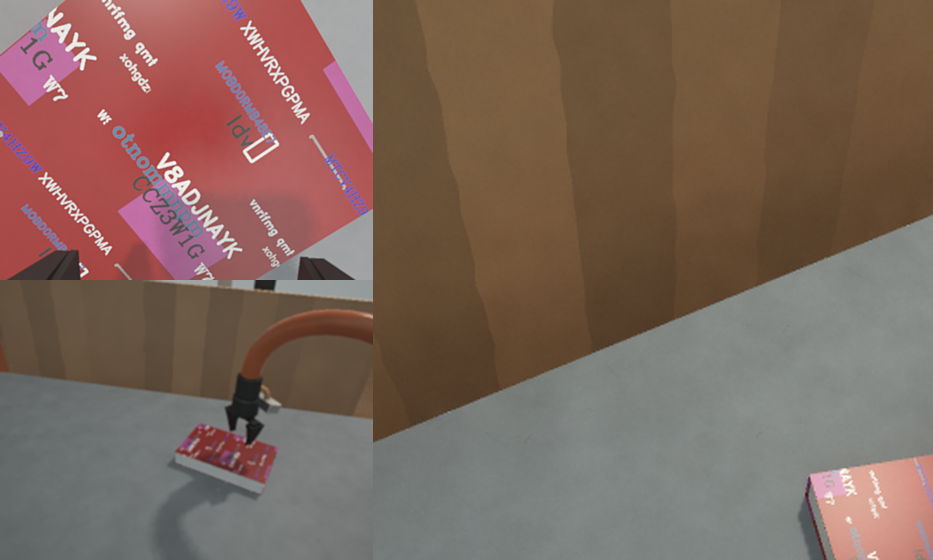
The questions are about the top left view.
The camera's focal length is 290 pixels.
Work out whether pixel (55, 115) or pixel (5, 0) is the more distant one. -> pixel (5, 0)
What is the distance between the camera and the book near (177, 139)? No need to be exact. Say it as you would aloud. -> thirteen centimetres
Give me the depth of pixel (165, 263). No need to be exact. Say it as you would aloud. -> fifteen centimetres
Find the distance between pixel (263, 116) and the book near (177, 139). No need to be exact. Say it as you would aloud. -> four centimetres
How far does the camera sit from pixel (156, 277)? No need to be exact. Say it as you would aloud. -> fifteen centimetres
